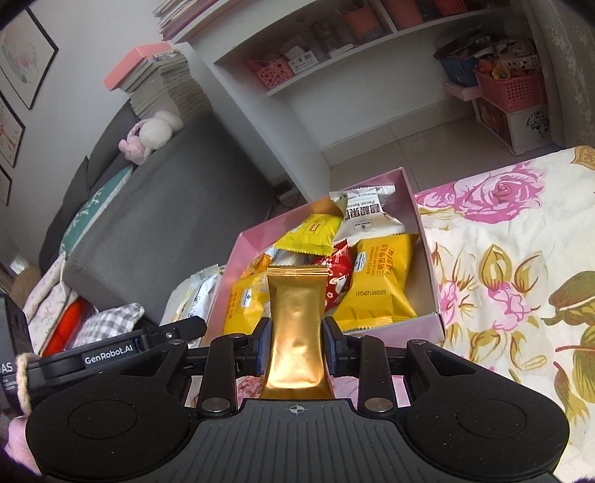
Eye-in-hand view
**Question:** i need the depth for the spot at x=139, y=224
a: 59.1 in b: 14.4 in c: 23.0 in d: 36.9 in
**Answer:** c

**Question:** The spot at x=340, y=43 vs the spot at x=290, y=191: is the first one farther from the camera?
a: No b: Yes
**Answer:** a

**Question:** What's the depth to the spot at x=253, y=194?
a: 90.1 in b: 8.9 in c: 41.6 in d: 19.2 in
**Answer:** c

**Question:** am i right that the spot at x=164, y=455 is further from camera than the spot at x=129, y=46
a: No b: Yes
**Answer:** a

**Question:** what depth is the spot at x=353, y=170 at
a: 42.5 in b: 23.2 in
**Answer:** a

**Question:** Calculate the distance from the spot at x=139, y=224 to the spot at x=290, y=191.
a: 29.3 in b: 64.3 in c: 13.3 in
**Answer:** a

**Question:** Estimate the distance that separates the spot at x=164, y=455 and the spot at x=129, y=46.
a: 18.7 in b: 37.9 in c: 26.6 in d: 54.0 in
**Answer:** d

